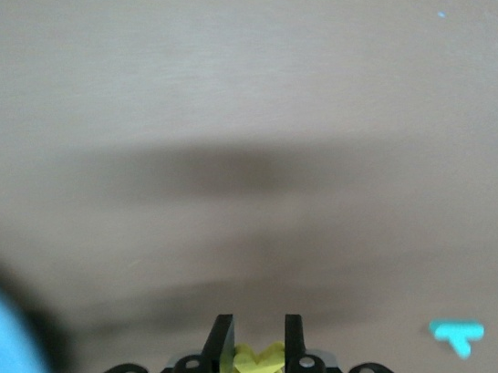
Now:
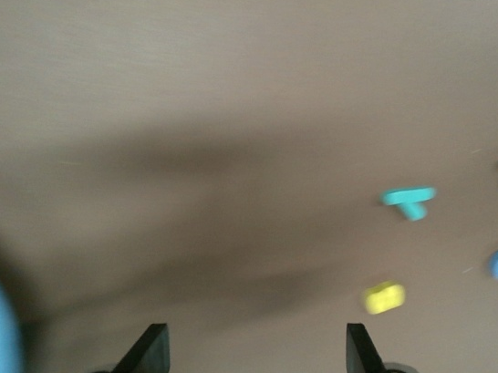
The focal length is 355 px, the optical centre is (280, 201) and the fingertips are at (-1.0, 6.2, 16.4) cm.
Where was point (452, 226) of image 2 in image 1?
out of view
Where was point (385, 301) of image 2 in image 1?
out of view
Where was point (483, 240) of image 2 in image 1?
out of view
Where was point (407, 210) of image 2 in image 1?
[454, 348]
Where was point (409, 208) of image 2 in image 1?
[457, 347]
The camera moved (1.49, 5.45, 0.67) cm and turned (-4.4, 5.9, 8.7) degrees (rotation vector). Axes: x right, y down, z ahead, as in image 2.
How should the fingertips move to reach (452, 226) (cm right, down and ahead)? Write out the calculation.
Same point in image 1: out of view, so can't triangulate
Depth ~ 26.4 cm
Right of the camera ~ 13.0 cm
Down from the camera ~ 1.9 cm
From the fingertips = (right, down, depth) - fingertips = (13.0, 1.9, 26.4) - (-1.0, 6.2, 16.4) = (14.0, -4.3, 10.0) cm
Would closing now pinch that exact spot? no
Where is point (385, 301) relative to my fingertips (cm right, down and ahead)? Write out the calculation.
Same point in image 1: out of view, so can't triangulate
Depth ~ 25.5 cm
Right of the camera = (x - centre x) * depth / focal length = (385 - 280) * 25.5 / 355 = 7.5 cm
Down from the camera = (y - centre y) * depth / focal length = (301 - 201) * 25.5 / 355 = 7.2 cm
From the fingertips = (right, down, depth) - fingertips = (7.5, 7.2, 25.5) - (-1.0, 6.2, 16.4) = (8.5, 1.0, 9.1) cm
Would closing now pinch that exact spot? no
